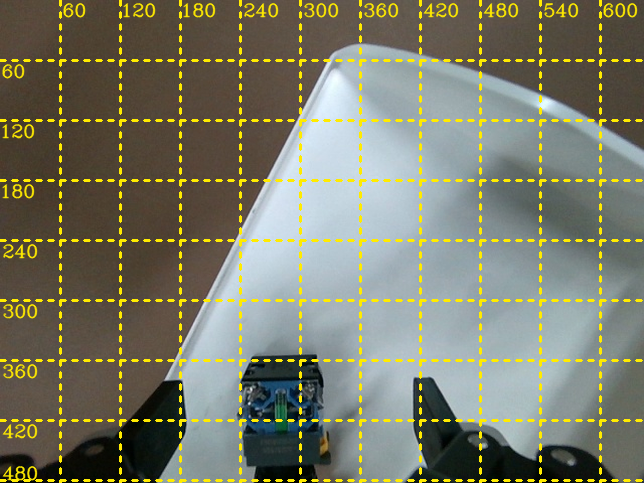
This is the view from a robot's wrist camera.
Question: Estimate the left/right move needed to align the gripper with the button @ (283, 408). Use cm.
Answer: My estimate is 0.8 cm to the left.

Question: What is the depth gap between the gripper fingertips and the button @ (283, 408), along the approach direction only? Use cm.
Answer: Around 0.9 cm to go.

